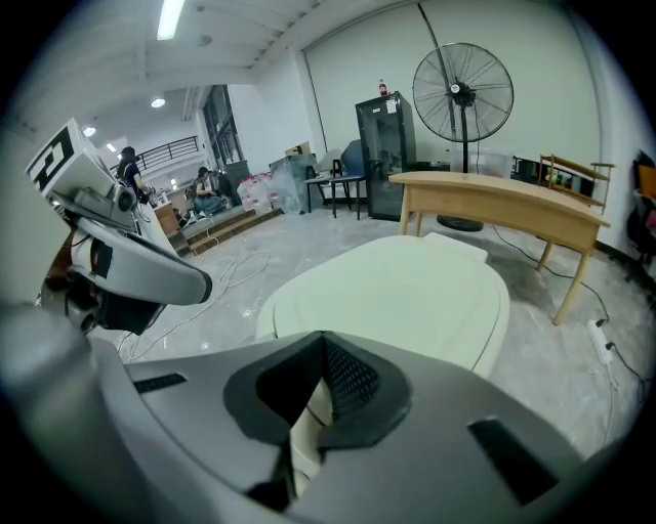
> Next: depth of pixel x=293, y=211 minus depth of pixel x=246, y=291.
1.41 m
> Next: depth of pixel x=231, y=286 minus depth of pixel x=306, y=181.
-0.91 m
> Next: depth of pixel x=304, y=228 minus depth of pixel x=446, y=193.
1.16 m
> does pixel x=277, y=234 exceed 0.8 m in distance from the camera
yes
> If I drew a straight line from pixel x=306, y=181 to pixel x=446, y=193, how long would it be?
1.72 m
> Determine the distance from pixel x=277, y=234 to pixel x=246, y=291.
0.87 m
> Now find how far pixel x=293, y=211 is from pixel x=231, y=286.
1.62 m
